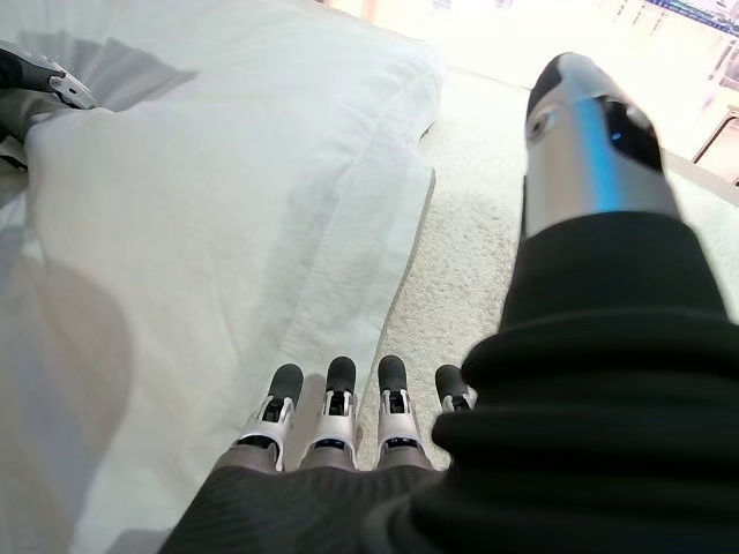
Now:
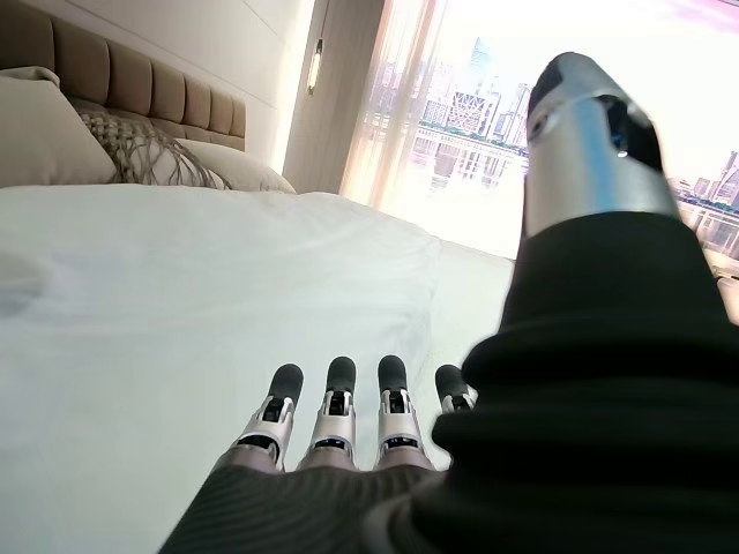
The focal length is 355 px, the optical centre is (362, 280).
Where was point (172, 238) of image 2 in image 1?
out of view
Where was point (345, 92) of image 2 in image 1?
out of view
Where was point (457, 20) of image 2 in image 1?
out of view
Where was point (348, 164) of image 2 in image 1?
out of view
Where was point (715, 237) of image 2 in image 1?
[736, 69]
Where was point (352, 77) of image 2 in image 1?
out of view
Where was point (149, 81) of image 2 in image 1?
out of view
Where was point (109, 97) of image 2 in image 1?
out of view
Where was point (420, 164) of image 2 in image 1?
out of view
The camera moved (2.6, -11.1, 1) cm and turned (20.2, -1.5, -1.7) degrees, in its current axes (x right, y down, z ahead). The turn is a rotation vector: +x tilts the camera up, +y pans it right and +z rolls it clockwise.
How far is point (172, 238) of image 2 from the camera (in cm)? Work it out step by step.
Same point in image 1: out of view, so can't triangulate
Depth: about 41.8 cm
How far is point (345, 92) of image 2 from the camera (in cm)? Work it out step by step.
Same point in image 1: out of view, so can't triangulate
Depth: about 253.0 cm
